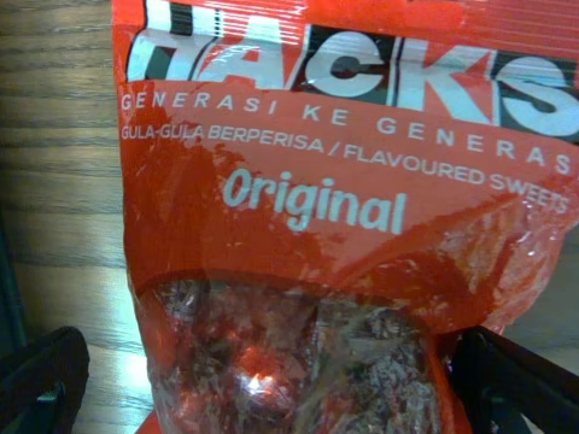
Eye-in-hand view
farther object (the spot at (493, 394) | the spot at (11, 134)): The spot at (11, 134)
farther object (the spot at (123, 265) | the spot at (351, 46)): The spot at (123, 265)
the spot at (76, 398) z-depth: 3.6 in
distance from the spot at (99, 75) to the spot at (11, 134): 1.3 in
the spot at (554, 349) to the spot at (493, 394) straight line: 1.3 in
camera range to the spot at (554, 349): 4.0 in
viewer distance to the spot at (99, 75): 4.0 in
